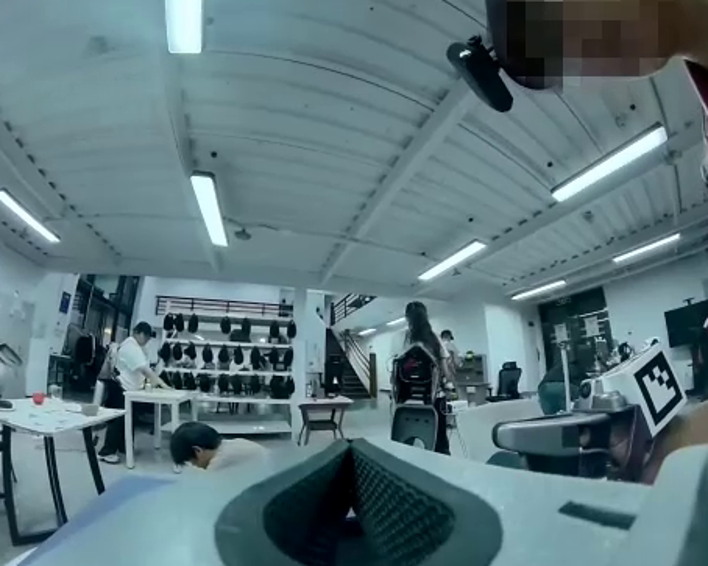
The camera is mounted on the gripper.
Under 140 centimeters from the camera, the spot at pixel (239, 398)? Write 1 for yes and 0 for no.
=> 0
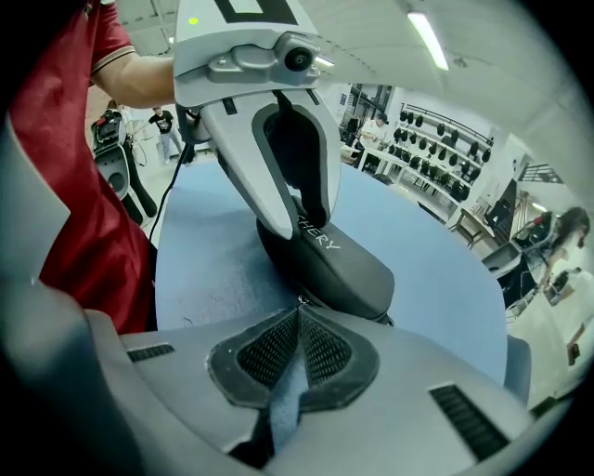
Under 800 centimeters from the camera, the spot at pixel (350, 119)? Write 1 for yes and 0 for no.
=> 1
